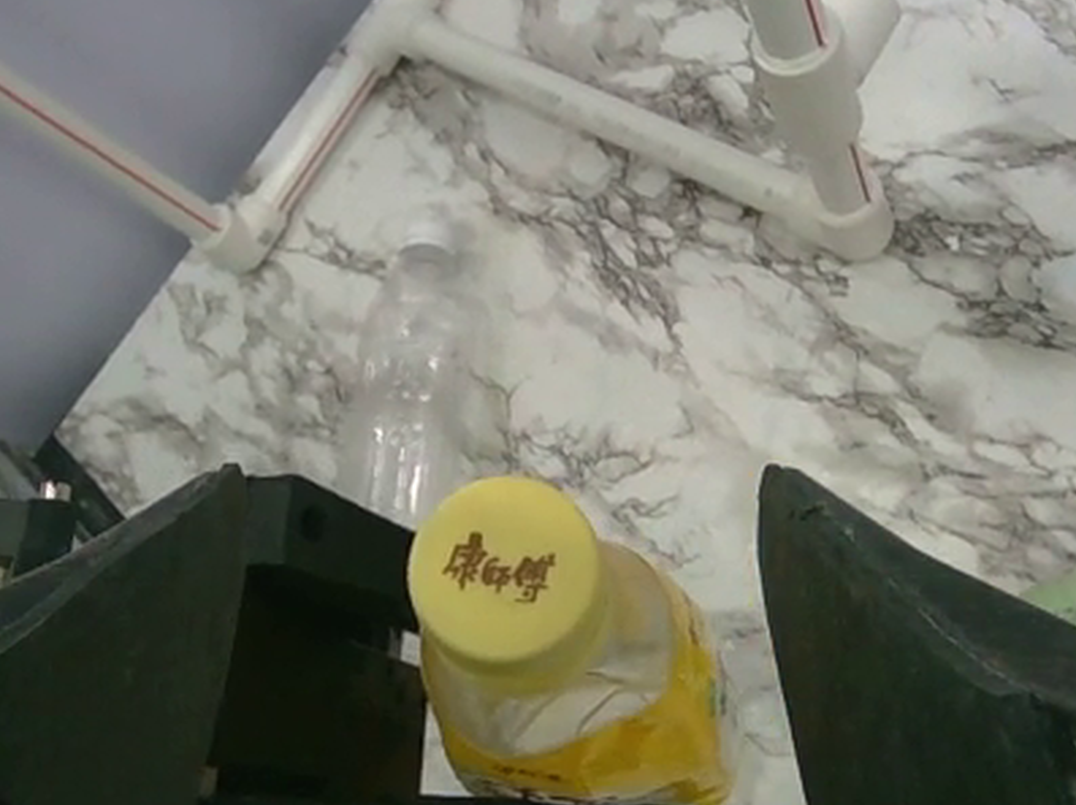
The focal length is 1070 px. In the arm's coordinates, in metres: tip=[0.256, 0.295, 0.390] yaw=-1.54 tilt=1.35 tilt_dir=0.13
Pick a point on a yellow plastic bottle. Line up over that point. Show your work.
Yellow plastic bottle: at (570, 665)
Spot straight below the gripper: (543, 523)
Gap right in the picture ≈ -0.003 m
Gap up in the picture ≈ -0.018 m
Picture right, in the arm's axes = (cos(yaw), sin(yaw)) = (cos(-1.54), sin(-1.54)) = (0.031, -1.000)
Picture up, in the arm's axes = (-sin(yaw), cos(yaw)) = (1.000, 0.031)
Move = gap right × picture right + gap up × picture up = -0.003 × (0.031, -1.000) + (-0.018) × (1.000, 0.031) = (-0.018, 0.002) m
Target = tip + move = (0.256, 0.295) + (-0.018, 0.002) = (0.238, 0.297) m
Distance to move = √((-0.018)² + 0.002²) = 0.018 m
Lined up to begin with (within 0.02 m)? 0.018 < 0.02, so yes
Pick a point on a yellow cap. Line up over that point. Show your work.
Yellow cap: at (510, 597)
Spot straight below the gripper: (543, 523)
Gap right in the picture ≈ -0.004 m
Gap up in the picture ≈ -0.011 m
Picture right, in the arm's axes = (cos(yaw), sin(yaw)) = (cos(-1.54), sin(-1.54)) = (0.031, -1.000)
Picture up, in the arm's axes = (-sin(yaw), cos(yaw)) = (1.000, 0.031)
Move = gap right × picture right + gap up × picture up = -0.004 × (0.031, -1.000) + (-0.011) × (1.000, 0.031) = (-0.011, 0.004) m
Target = tip + move = (0.256, 0.295) + (-0.011, 0.004) = (0.245, 0.299) m
Distance to move = √((-0.011)² + 0.004²) = 0.012 m
Lined up to begin with (within 0.02 m)? 0.012 < 0.02, so yes
